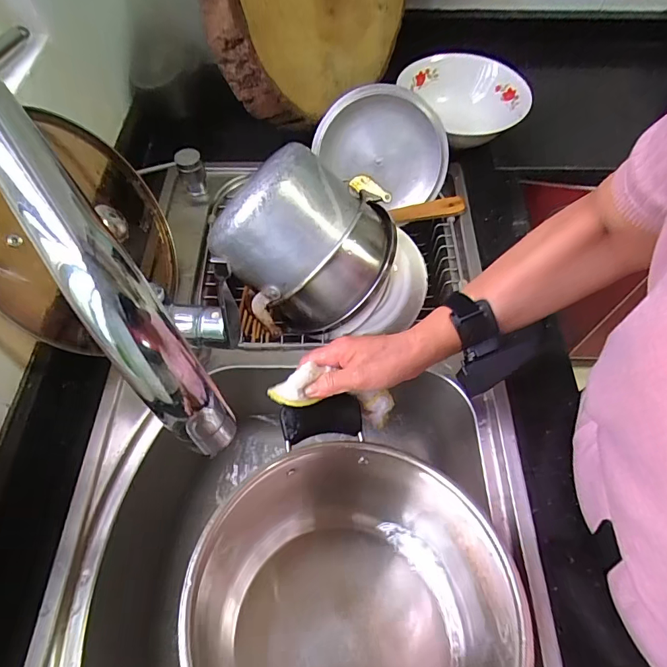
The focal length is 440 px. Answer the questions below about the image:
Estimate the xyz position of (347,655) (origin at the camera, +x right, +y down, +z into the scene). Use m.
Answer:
(0.012, 0.297, 0.405)

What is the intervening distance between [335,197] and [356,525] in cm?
36.6

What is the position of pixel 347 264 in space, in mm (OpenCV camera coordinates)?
(16, -79, 503)

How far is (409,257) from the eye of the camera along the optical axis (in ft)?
1.810

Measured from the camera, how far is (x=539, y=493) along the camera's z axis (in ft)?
1.421

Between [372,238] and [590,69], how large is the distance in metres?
0.548

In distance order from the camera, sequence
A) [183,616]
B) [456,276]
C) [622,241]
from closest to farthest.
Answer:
[183,616] < [622,241] < [456,276]

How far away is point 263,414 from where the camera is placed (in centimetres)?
62.0

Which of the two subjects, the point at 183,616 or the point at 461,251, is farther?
the point at 461,251

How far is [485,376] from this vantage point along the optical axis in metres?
0.412

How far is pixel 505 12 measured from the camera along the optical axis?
2.623 feet

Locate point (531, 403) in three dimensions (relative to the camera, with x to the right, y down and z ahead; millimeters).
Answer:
(229, 81, 507)

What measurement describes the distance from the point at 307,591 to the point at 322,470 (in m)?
0.118

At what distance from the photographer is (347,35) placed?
23.37 inches

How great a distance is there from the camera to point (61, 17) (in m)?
0.637

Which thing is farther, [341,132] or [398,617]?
[341,132]

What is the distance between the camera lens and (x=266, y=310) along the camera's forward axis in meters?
0.538

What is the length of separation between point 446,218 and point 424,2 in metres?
0.380

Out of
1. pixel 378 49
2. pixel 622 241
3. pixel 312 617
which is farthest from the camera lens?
pixel 378 49

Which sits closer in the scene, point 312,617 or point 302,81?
point 312,617

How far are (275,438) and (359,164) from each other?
405 mm

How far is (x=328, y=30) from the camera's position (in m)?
0.556

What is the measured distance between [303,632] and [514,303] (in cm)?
36.3
